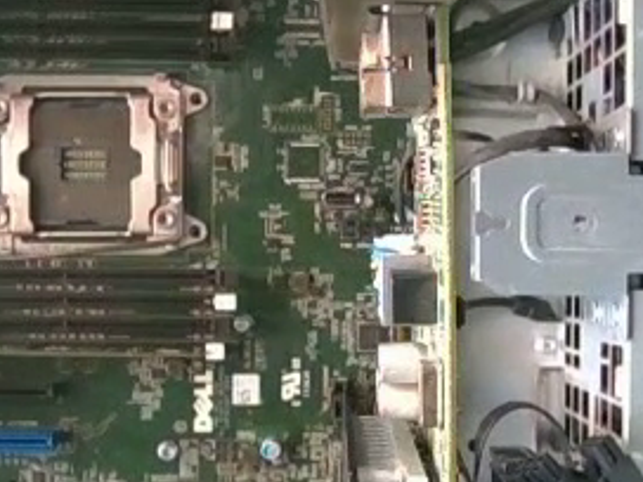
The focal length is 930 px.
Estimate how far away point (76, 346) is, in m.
0.39
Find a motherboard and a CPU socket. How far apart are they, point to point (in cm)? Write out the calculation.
Motherboard: at (65, 204), depth ≈ 38.9 cm
CPU socket: at (81, 152), depth ≈ 38.9 cm
Offset across the image ≈ 2.3 cm
Depth offset = 38.9 - 38.9 = 0.0 cm
Total distance = √(offset across the image² + depth offset²) = √(2.3² + 0.0²) = 2.3 cm
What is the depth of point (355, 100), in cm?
39.6
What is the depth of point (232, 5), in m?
0.38
